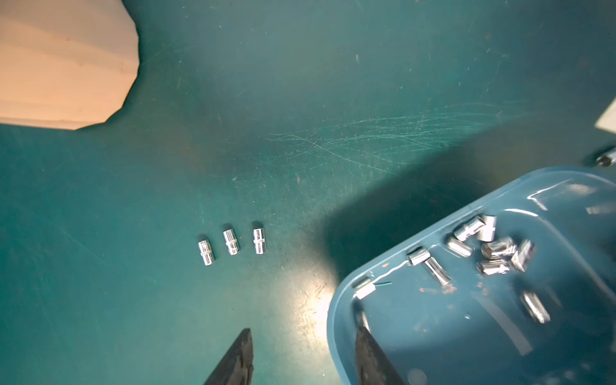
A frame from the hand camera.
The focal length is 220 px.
Query: If this photo were printed and then turned round through a full circle, which side would the flowerpot at [63, 63] be on, left or right?
[A] right
[B] left
Result: B
Query: If the hand sits mid-frame, which side of it, right or left, has more room to spare because of the storage box at [433, 334]?
[A] right
[B] left
Result: B
